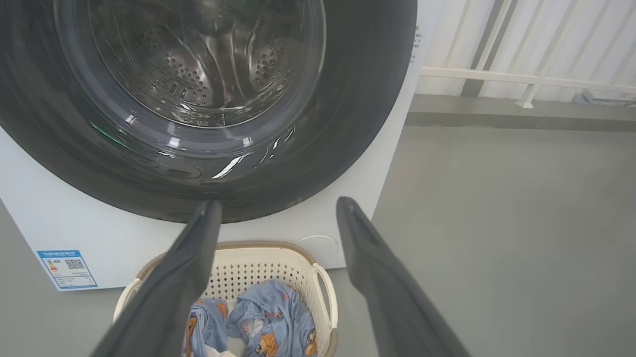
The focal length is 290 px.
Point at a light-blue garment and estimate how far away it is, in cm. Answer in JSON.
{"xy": [270, 318], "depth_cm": 44.5}
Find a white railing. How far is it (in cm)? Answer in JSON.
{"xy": [585, 38], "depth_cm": 109.2}
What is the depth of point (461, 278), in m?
0.622
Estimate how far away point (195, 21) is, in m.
0.350
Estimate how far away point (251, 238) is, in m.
0.515
